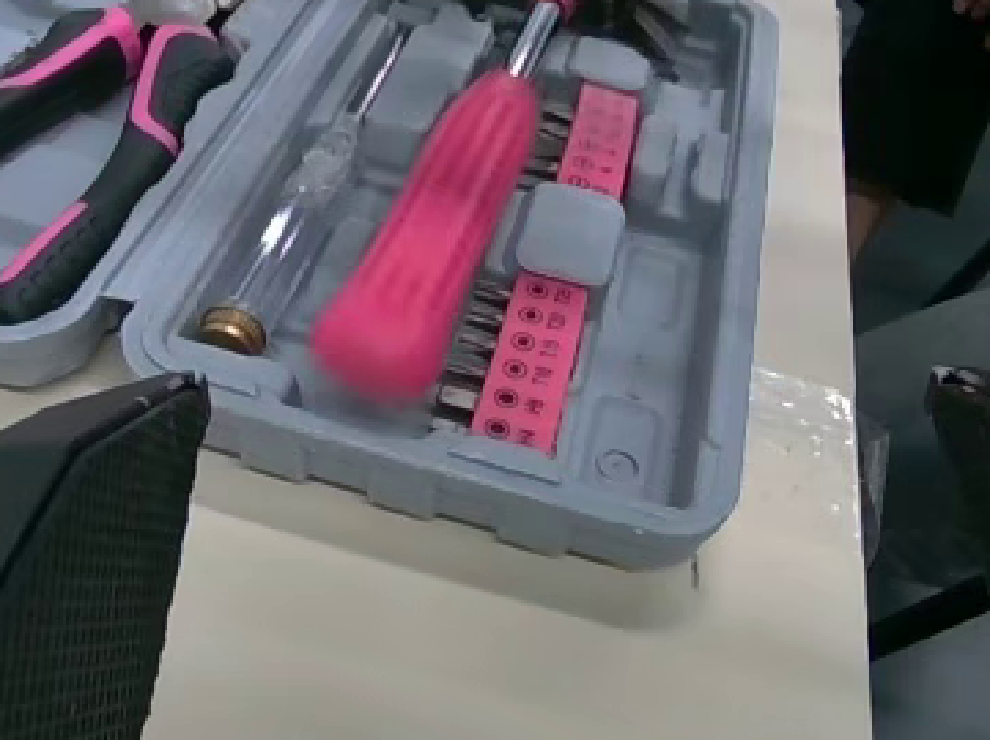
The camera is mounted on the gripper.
The distance from the camera to the pink screwdriver handle at 385,330 comes out to 20.3 cm.
Measured across, the pink screwdriver handle at 385,330 comes to 2.3 cm.
